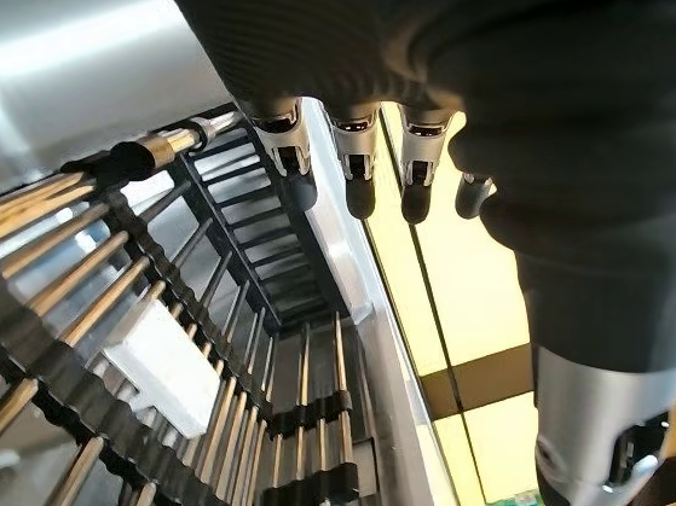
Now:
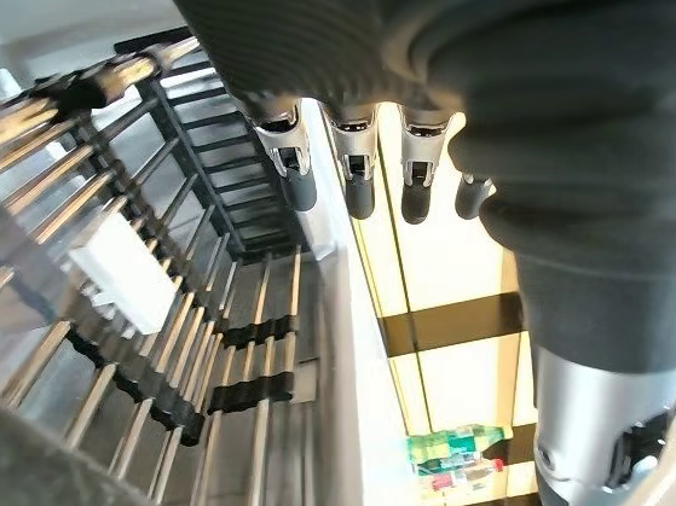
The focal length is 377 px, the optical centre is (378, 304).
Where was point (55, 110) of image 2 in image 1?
[89, 186]
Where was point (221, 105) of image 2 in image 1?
[254, 181]
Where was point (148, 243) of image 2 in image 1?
[187, 329]
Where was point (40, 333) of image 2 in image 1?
[70, 457]
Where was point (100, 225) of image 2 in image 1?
[139, 315]
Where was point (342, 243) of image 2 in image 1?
[379, 303]
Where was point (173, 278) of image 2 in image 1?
[214, 364]
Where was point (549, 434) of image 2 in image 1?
on the gripper
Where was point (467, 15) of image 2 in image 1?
on the gripper
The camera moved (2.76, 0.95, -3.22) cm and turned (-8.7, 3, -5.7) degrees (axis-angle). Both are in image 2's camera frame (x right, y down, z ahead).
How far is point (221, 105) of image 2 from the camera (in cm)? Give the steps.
Match in image 1: (254, 181)
Lens distortion: small
With the camera's turn undone = (254, 181) rotated by (8.7, -3, 5.7) degrees = (239, 97)
Disparity in x = 239 - 221 = 18 px
Pixels from centre = 239 - 378 = -139 px
Depth = (focal length × move right - pixels from centre × move ahead) / disparity = (377 × 2.76 - (-139) × (-3.22)) / 18 = (1040.52 - 447.58) / 18 = 592.94 / 18 = 32.9 cm
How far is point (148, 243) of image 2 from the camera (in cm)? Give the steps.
Match in image 1: (187, 329)
Lens distortion: small
With the camera's turn undone = (187, 329) rotated by (8.7, -3, 5.7) degrees = (162, 251)
Disparity in x = 162 - 148 = 14 px
Pixels from centre = 162 - 378 = -216 px
Depth = (focal length × move right - pixels from centre × move ahead) / disparity = (377 × 2.76 - (-216) × (-3.22)) / 14 = (1040.52 - 695.52) / 14 = 345 / 14 = 24.6 cm
